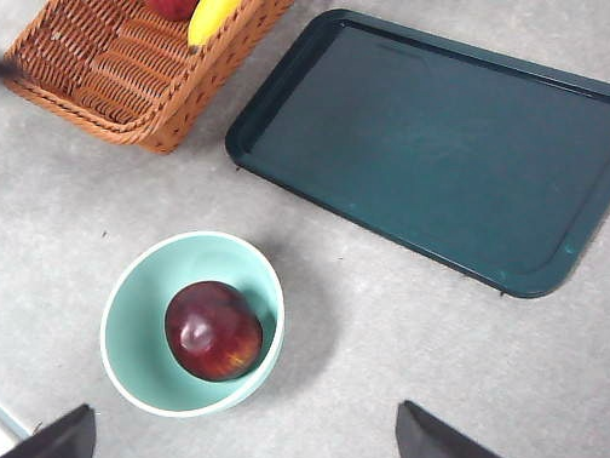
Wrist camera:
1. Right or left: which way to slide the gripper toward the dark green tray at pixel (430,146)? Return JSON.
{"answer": "right"}
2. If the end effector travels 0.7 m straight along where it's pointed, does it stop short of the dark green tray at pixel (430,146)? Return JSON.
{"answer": false}
